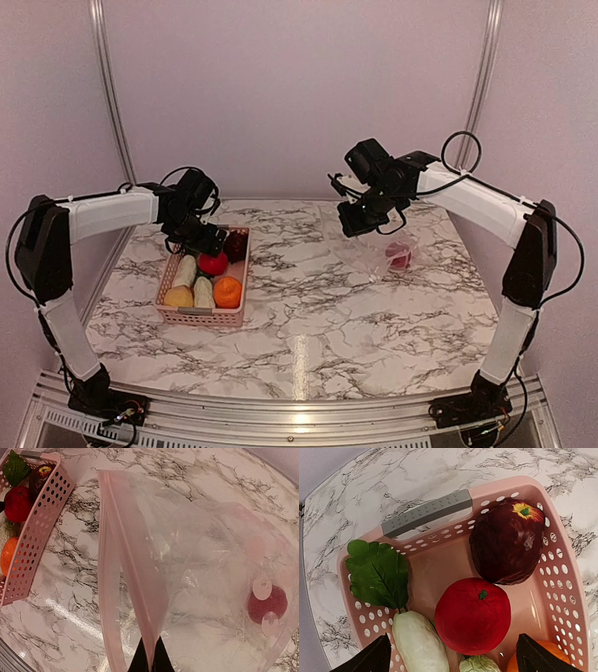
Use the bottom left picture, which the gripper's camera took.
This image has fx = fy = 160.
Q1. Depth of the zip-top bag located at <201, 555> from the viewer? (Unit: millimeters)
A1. Its depth is about 270mm.

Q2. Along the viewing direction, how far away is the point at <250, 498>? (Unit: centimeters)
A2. The depth is 27.5cm.

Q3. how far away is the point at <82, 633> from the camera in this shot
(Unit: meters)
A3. I'd estimate 0.273m.

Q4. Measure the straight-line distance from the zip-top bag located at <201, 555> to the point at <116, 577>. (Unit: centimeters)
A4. Roughly 15.0cm in a straight line.

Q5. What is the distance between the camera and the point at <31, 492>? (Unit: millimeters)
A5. Approximately 228mm.

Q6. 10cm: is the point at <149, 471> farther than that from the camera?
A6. yes

